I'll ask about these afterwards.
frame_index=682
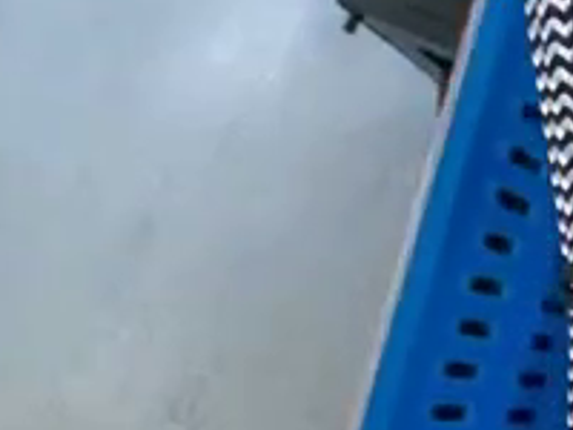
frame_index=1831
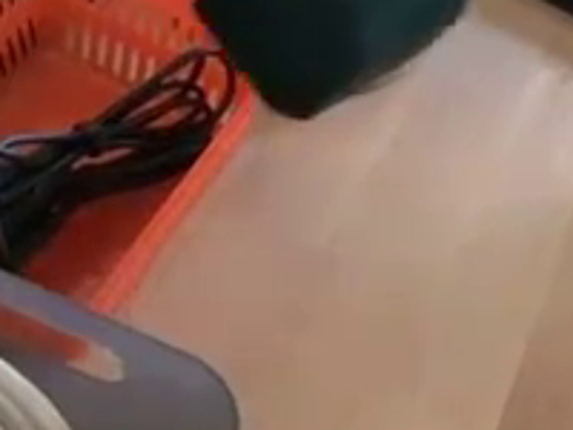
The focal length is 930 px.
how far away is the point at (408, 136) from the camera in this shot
17.7 inches
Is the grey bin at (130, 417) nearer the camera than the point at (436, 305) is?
Yes
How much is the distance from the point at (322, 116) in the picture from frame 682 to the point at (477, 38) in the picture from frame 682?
42.8 inches
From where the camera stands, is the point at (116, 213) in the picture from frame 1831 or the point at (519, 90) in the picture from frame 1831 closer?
The point at (116, 213) in the picture from frame 1831
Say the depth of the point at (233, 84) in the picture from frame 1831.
15.8 inches
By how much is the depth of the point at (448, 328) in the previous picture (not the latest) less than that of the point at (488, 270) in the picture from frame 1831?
10.7 inches
